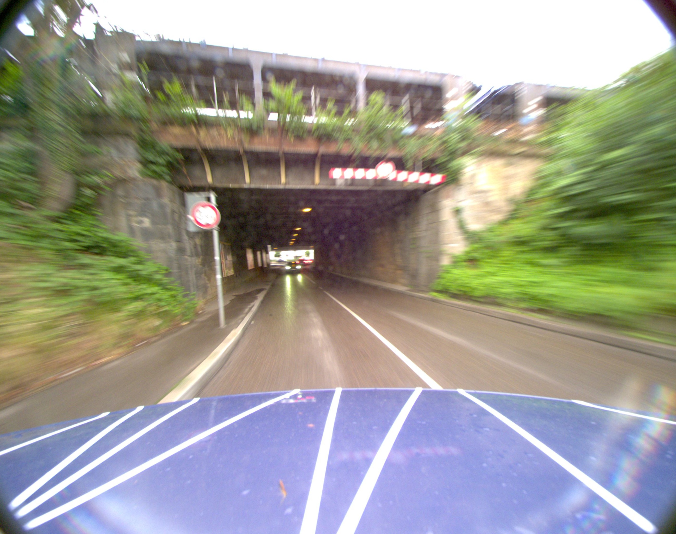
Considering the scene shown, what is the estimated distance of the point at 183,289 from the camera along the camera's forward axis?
7.30 m

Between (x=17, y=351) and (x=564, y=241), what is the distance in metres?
10.6

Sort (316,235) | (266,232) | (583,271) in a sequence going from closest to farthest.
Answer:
1. (583,271)
2. (266,232)
3. (316,235)

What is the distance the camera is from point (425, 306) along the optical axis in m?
7.99

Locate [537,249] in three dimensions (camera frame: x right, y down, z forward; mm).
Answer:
(5513, -570, 6589)

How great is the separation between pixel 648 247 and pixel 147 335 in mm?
9919

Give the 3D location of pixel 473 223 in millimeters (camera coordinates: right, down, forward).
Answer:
(5037, -1746, 8907)

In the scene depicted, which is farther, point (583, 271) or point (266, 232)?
point (266, 232)

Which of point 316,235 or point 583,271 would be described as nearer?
point 583,271

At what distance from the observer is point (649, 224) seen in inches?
168

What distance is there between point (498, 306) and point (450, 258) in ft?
9.40

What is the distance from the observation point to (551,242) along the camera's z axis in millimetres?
5998

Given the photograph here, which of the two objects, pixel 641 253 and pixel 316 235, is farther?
pixel 316 235

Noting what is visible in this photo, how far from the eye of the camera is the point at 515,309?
5.82 metres

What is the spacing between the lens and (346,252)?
22420 millimetres

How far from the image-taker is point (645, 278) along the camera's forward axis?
466 cm

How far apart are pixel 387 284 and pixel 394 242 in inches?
93.4

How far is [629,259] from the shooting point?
5023 millimetres

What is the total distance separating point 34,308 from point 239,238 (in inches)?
522

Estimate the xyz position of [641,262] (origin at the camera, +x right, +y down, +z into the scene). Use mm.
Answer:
(6161, -153, 4842)

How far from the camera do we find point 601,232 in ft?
15.8

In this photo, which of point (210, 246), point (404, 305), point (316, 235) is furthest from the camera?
point (316, 235)

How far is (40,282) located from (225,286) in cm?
779
